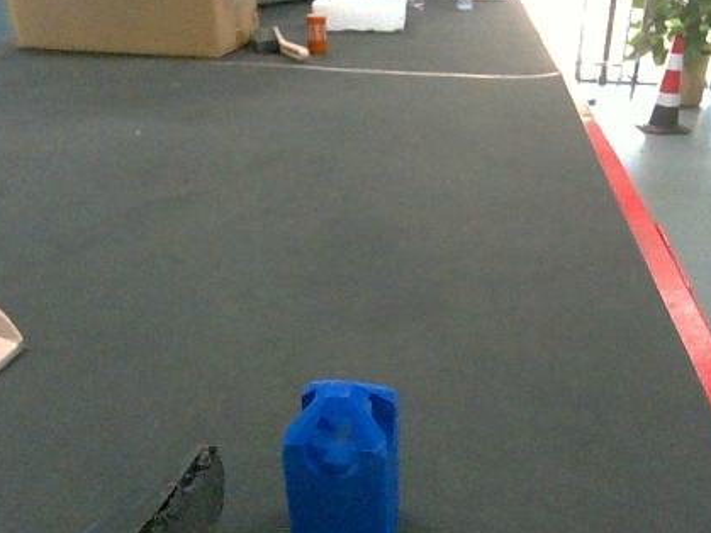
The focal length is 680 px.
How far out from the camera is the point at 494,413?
0.431 m

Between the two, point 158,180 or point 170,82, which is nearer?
point 158,180

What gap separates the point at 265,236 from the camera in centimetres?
70.3

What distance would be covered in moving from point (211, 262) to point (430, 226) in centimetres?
22.6

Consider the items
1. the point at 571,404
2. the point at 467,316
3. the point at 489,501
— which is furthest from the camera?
the point at 467,316

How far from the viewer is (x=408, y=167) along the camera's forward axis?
0.887 m

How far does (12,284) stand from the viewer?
2.029ft

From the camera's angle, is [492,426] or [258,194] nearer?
[492,426]

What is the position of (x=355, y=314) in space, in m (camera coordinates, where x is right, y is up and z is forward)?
(0.001, -0.039, 0.550)

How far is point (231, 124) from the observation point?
1.058 meters

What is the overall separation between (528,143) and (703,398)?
59.5 centimetres

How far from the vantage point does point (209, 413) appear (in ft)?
1.462

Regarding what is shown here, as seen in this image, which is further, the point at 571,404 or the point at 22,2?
the point at 22,2

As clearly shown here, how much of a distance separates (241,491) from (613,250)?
44.7 centimetres

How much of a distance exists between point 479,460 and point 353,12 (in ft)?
5.628

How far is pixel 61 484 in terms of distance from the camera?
393 mm

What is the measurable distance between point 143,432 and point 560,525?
0.832 feet

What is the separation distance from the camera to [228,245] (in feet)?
2.239

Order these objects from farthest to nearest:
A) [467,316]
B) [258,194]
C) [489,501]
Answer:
[258,194] → [467,316] → [489,501]

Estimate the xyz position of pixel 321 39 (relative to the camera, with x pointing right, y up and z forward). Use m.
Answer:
(-0.073, 0.514, 1.564)

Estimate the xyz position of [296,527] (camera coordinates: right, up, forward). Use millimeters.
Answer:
(-26, -118, 311)

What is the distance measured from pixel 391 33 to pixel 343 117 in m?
0.895

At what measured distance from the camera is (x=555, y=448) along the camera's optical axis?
39.8 centimetres
